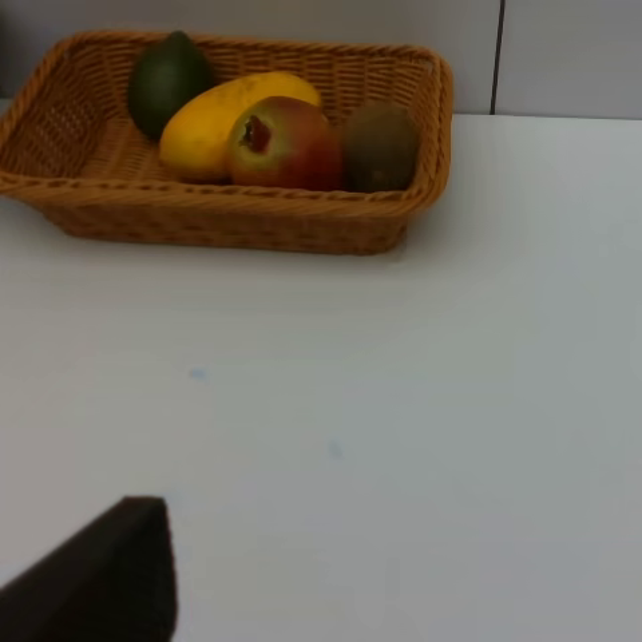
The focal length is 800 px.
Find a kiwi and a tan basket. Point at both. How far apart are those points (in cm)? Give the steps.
Kiwi: at (379, 137), depth ≈ 55.2 cm
Tan basket: at (75, 159), depth ≈ 60.5 cm
Gap in the image plane ≈ 22.8 cm
Depth gap = 60.5 − 55.2 = 5.3 cm
Straight-line distance = √(gap in the image plane² + depth gap²) = √(22.8² + 5.3²) = 23.4 cm
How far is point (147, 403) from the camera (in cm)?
46.7
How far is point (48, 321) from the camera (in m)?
0.508
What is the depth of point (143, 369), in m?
0.484
